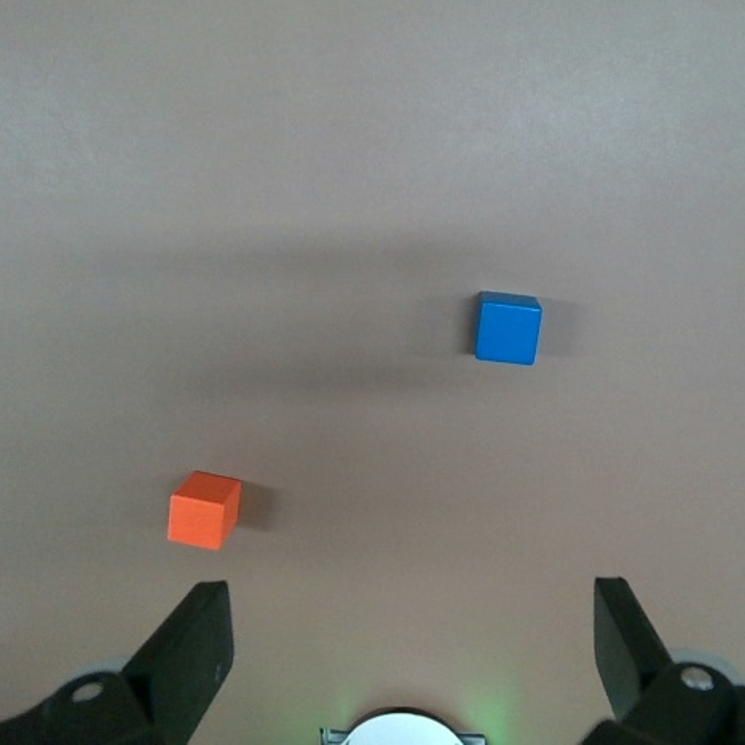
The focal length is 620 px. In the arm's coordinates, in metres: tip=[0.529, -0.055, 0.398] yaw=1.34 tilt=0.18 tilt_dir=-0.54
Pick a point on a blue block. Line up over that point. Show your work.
Blue block: pixel (508, 318)
Where the gripper would land: (461, 302)
Offset right in the image ≈ 0.040 m
Offset up in the image ≈ -0.005 m
Image right, in the arm's axes = (cos(yaw), sin(yaw)) = (cos(1.34), sin(1.34)) = (0.229, 0.973)
Image up, in the arm's axes = (-sin(yaw), cos(yaw)) = (-0.973, 0.229)
Move = offset right × image right + offset up × image up = 0.040 × (0.229, 0.973) + (-0.005) × (-0.973, 0.229) = (0.014, 0.038) m
Target = tip + move = (0.529, -0.055) + (0.014, 0.038) = (0.543, -0.017) m
Distance to move = √(0.014² + 0.038²) = 0.040 m
Lined up before moving (within 0.02 m)? 0.040 ≥ 0.02, so no
